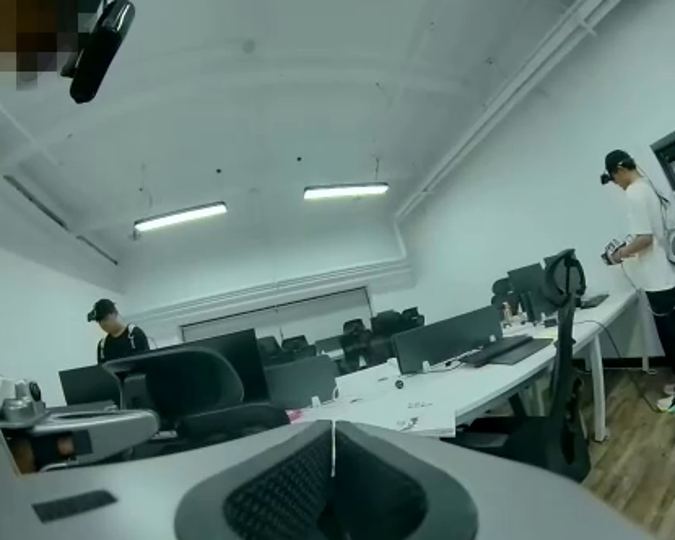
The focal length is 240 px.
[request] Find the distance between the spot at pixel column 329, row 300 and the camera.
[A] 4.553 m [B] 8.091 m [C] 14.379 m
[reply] [A] 4.553 m
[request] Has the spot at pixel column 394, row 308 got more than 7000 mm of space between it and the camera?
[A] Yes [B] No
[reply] [B] No
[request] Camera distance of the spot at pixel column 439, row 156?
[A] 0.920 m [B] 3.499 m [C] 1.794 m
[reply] [B] 3.499 m
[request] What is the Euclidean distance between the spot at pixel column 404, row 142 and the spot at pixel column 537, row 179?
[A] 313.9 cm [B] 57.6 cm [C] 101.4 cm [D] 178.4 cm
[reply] [D] 178.4 cm
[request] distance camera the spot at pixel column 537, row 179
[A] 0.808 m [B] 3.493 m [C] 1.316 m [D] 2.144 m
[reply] [D] 2.144 m
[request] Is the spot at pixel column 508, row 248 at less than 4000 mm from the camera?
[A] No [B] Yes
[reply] [B] Yes
